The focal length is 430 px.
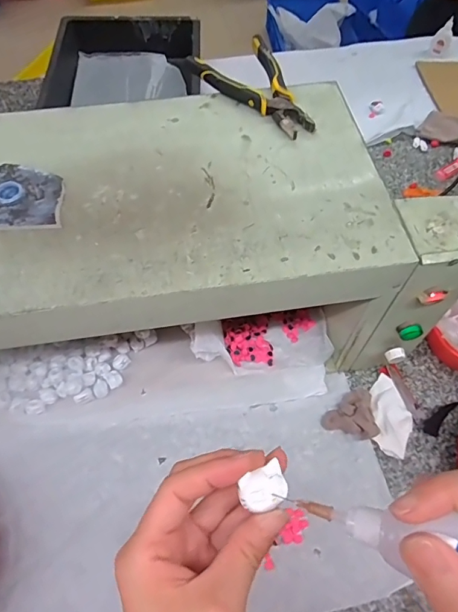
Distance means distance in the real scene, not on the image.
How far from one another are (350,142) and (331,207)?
0.364 feet

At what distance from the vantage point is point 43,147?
1.599ft

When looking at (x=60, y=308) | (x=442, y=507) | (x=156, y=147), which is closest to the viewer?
(x=442, y=507)

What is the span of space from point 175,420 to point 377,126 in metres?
0.764

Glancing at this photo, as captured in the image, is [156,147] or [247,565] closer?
[247,565]

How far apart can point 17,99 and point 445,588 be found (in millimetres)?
1163

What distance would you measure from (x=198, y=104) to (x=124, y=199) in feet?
0.600

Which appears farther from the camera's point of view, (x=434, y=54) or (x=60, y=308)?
(x=434, y=54)

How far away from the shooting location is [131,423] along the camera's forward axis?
0.617 m

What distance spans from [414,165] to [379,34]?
1.895m

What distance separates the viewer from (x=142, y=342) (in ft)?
2.183

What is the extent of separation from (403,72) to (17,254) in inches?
40.32

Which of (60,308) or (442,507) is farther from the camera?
(60,308)

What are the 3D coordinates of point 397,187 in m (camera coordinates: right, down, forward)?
(0.341, -0.238, 0.868)

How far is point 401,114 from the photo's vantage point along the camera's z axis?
950 mm

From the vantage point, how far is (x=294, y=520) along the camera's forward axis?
1.862 ft

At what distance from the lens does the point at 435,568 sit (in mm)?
170

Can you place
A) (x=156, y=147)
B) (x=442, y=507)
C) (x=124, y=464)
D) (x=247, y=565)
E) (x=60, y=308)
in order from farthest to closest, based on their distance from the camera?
(x=124, y=464) → (x=156, y=147) → (x=60, y=308) → (x=247, y=565) → (x=442, y=507)

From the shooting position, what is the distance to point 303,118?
509 millimetres

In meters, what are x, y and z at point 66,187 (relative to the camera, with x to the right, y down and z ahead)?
(-0.174, -0.126, 0.457)

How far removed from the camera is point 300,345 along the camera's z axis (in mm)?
663

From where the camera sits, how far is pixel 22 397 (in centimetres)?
61.2

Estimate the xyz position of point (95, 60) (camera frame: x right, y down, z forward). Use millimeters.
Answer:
(-328, -605, 1051)
